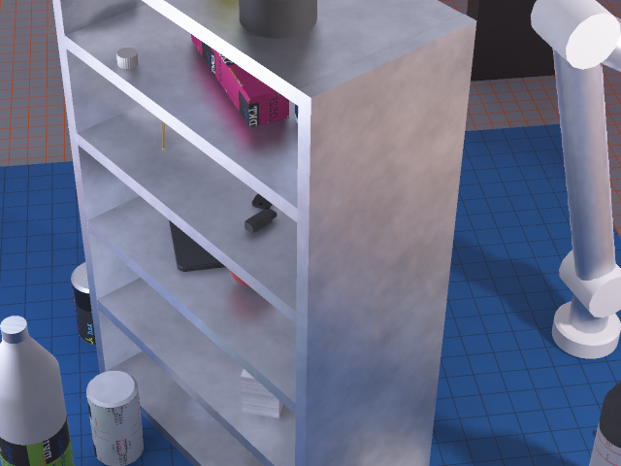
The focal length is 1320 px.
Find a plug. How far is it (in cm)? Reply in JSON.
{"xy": [259, 220], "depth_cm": 145.7}
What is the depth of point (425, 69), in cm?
126.8
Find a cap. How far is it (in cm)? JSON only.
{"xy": [127, 58], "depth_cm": 145.4}
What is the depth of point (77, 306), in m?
1.892
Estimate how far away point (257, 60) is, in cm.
122.4
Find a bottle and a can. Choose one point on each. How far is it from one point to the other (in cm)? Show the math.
Bottle: pixel (31, 402), depth ~ 153.4 cm
Can: pixel (115, 417), depth ~ 168.7 cm
Offset in the image plane ~ 8.5 cm
Depth offset = 168.7 - 153.4 = 15.3 cm
Distance = sqrt(offset in the image plane**2 + depth offset**2) = sqrt(8.5**2 + 15.3**2) = 17.5 cm
